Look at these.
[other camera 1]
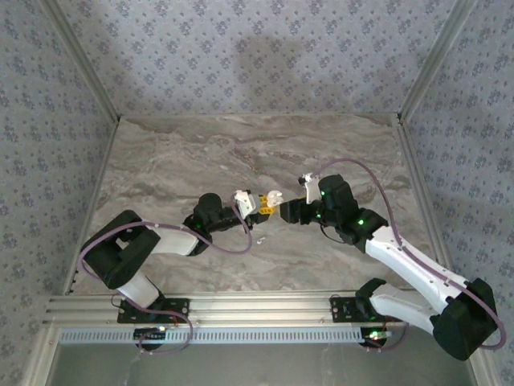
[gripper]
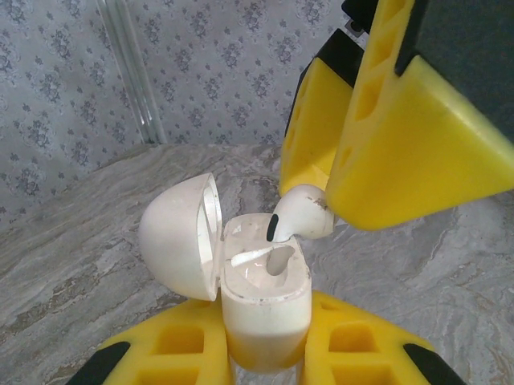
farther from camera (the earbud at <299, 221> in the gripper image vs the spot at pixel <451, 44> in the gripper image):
the earbud at <299, 221> in the gripper image
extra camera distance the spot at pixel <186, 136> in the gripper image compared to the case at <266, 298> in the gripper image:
72.1 centimeters
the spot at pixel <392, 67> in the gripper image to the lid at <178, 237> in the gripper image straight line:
4.9 centimeters
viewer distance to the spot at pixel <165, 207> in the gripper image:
6.2 centimeters
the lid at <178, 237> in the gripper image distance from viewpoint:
5.9 centimeters
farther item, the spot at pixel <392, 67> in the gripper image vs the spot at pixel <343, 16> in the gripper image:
the spot at pixel <343, 16> in the gripper image
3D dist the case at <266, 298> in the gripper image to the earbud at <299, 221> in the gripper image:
2.1 centimeters
